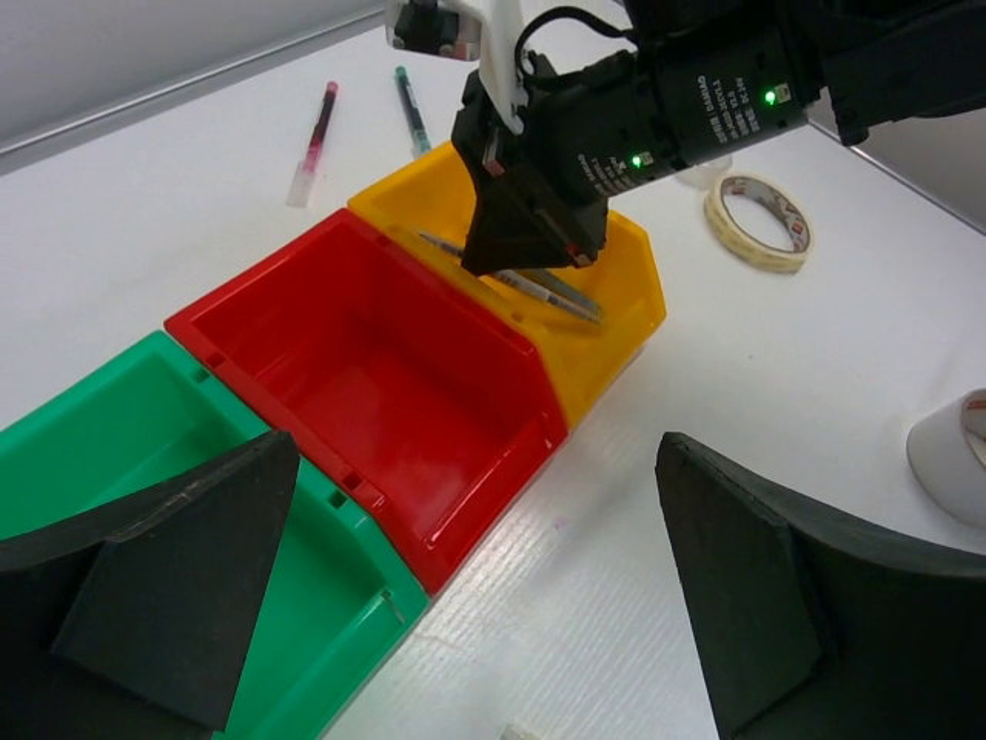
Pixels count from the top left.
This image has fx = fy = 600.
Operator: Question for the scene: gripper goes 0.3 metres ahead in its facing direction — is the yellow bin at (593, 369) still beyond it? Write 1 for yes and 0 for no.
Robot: 0
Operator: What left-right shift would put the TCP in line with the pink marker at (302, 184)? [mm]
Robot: Left 140 millimetres.
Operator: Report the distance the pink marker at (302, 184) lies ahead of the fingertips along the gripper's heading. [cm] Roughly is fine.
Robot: Roughly 32 centimetres.
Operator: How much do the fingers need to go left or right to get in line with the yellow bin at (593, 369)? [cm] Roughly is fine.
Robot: Right 6 centimetres.
